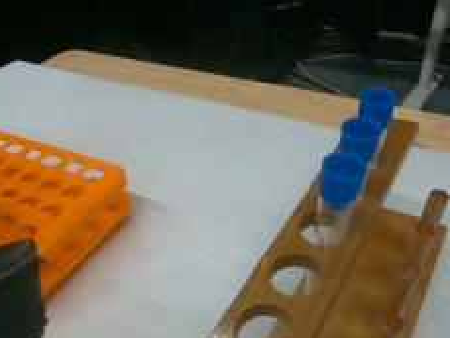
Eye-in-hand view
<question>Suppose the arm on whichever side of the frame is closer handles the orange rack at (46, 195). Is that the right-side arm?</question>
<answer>No</answer>
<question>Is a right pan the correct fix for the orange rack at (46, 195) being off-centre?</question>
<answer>No</answer>
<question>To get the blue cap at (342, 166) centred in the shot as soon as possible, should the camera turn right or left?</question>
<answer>Right</answer>
